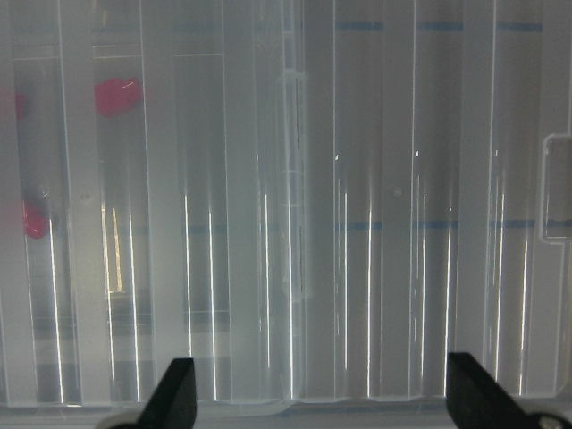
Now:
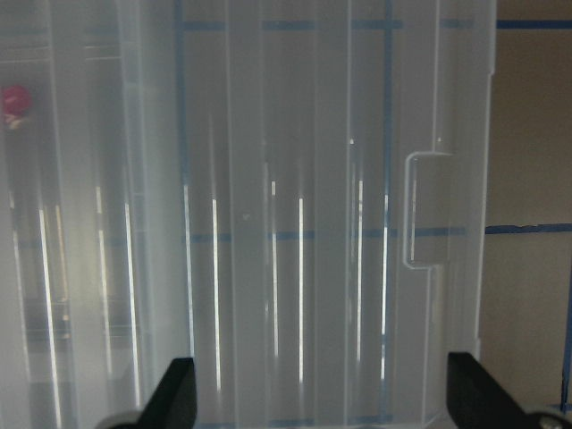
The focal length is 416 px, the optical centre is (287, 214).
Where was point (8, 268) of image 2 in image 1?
[96, 253]
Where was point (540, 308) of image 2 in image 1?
out of view
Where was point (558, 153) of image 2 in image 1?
out of view
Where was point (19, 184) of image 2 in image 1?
[110, 172]
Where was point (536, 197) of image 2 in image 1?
out of view
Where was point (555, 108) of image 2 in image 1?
out of view
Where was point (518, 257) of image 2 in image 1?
out of view
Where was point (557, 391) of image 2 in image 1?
out of view
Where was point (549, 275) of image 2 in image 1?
out of view
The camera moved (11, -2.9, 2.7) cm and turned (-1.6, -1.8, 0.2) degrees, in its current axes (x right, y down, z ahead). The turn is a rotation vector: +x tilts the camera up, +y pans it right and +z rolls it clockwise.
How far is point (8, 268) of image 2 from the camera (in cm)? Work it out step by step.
Same point in image 1: (96, 253)
Lens distortion: small
Corrected for the turn = (96, 253) rotated by (1.6, 1.8, -0.2) degrees = (112, 241)
Shift in x = 112 - 8 = 104 px
Pixels from centre = 112 - 287 = -175 px
Depth = (focal length * move right - pixels from centre * move ahead) / shift = (416 * 11 - (-175) * 2.7) / 104 = (4576 - (-472.5)) / 104 = 5048.5 / 104 = 48.5 cm
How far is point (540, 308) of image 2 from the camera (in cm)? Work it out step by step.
Same point in image 1: out of view, so can't triangulate
Estimated depth ~ 52.1 cm
